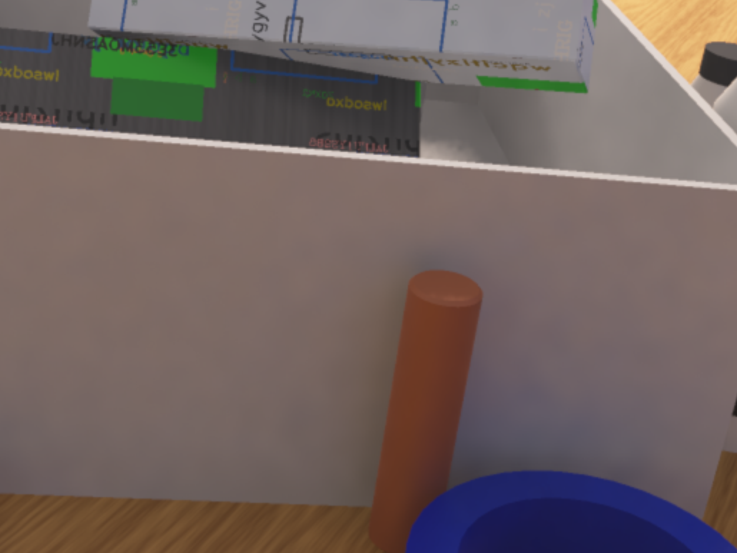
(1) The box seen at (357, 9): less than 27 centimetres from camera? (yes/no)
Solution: no
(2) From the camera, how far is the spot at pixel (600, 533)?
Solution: The depth is 44.6 centimetres.
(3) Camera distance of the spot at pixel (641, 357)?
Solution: Maybe 45.2 centimetres.
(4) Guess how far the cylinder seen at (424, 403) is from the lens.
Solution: Somewhere near 41.8 centimetres.
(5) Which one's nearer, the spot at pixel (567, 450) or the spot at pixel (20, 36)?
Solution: Closer: the spot at pixel (567, 450)
